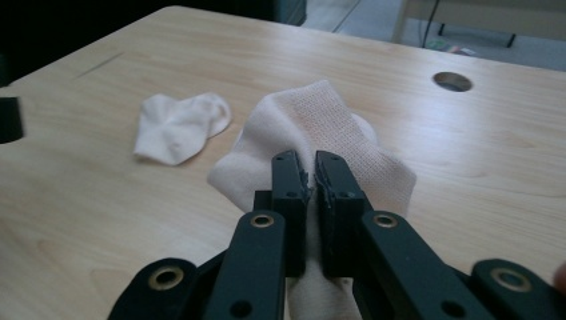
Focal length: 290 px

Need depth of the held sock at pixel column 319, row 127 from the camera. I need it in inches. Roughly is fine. 5 inches
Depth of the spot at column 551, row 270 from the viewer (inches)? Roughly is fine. 8 inches
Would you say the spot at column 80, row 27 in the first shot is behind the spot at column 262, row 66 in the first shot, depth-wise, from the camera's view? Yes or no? yes
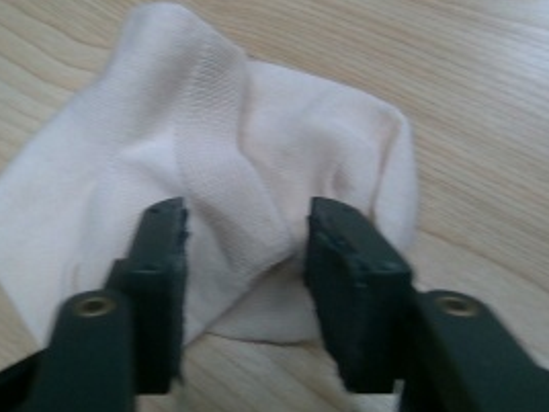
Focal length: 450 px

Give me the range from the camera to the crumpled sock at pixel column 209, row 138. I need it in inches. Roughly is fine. 4 inches
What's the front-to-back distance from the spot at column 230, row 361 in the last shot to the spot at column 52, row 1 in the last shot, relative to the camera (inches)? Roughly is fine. 2 inches
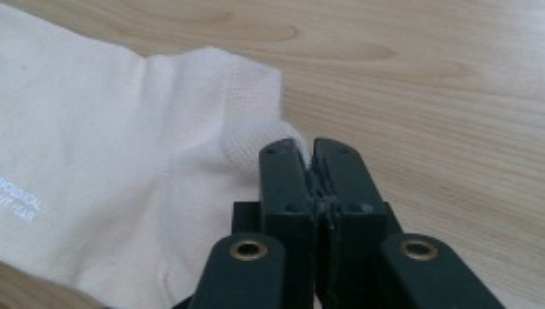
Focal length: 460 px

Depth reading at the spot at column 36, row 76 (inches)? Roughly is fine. 7 inches
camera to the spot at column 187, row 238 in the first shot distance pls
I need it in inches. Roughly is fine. 9 inches
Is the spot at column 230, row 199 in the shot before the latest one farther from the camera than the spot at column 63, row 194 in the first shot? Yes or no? no
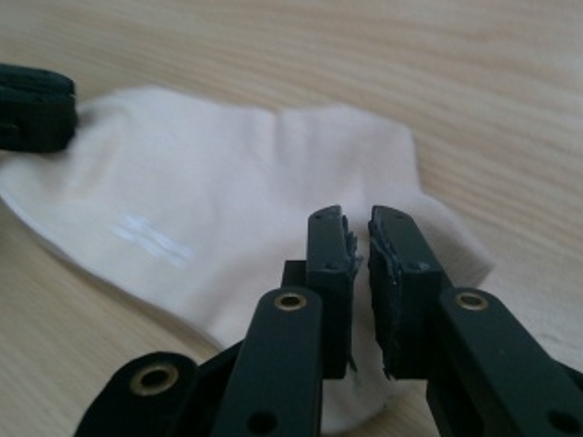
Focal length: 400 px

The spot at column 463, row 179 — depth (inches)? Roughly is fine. 5 inches
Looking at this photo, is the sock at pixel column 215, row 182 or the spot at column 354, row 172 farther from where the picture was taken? the sock at pixel column 215, row 182
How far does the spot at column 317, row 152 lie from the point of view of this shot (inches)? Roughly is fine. 6 inches
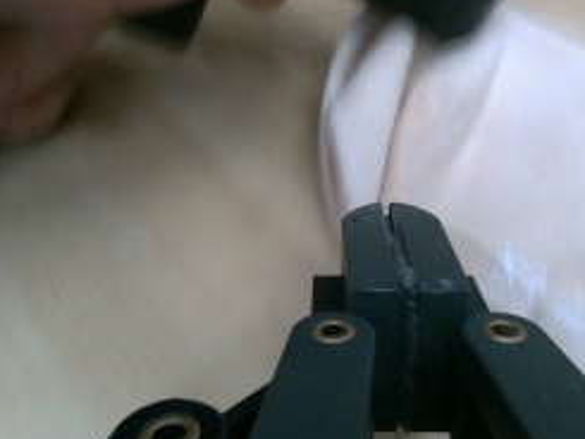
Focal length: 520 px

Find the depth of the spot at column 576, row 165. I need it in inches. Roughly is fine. 5 inches
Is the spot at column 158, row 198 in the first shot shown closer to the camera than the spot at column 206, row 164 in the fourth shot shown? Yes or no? no
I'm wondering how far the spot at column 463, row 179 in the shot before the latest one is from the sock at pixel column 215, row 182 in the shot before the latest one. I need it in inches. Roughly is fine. 4 inches
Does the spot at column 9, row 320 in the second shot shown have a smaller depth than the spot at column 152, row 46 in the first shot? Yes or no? yes
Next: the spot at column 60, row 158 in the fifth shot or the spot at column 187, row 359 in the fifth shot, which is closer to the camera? the spot at column 187, row 359 in the fifth shot
